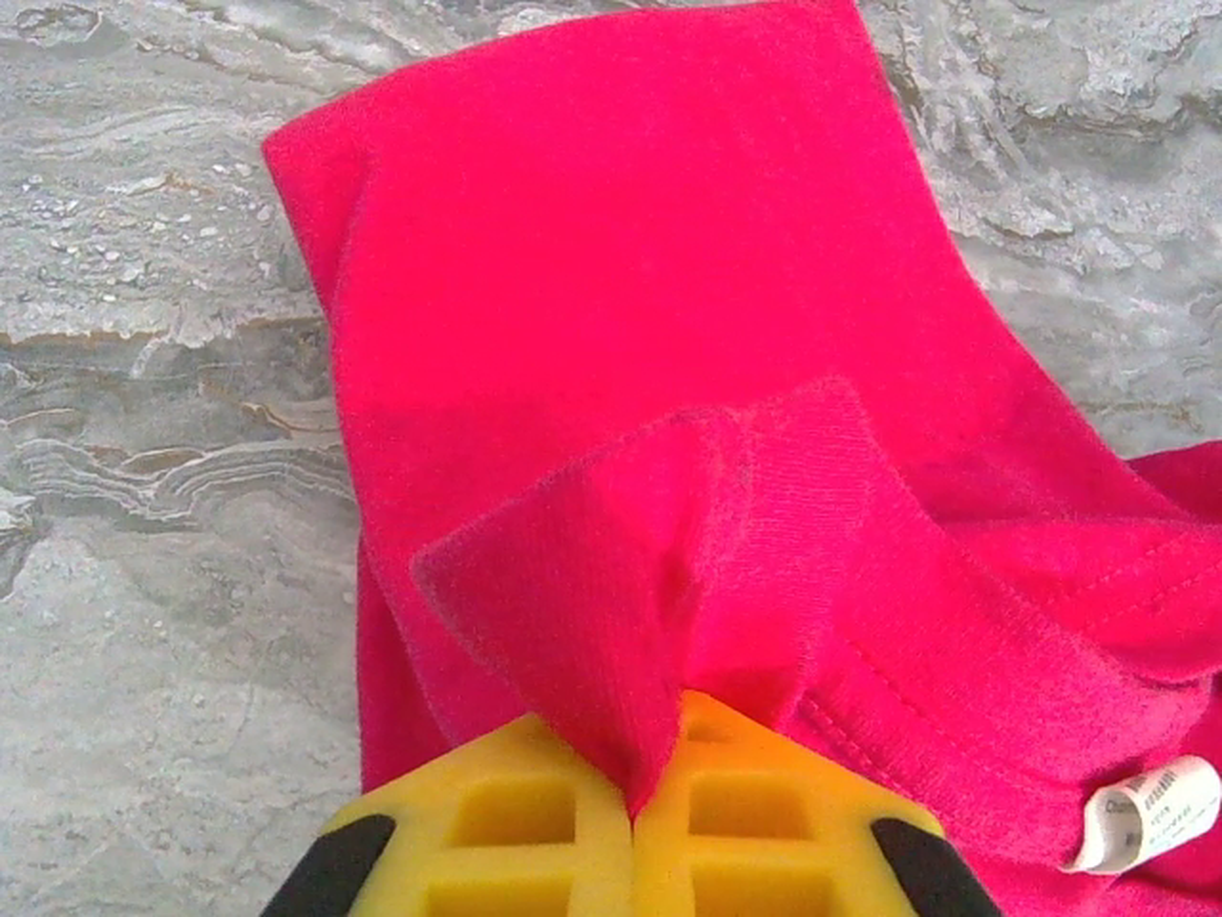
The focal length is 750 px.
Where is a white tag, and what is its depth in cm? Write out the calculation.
Location: (1152, 812)
Endpoints: (1126, 781), (1155, 856)
Span in the image = sqrt((1155 - 1126)^2 + (856 - 781)^2) = 80 px
Physical span ≈ 1.1 cm
Depth = focal length * physical span / span in the image = 750 * 1.1 / 80 = 10.3 cm
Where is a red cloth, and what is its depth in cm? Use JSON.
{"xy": [697, 421], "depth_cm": 7.9}
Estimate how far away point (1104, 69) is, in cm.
33.2
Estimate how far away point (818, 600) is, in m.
0.087
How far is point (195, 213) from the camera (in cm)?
20.8
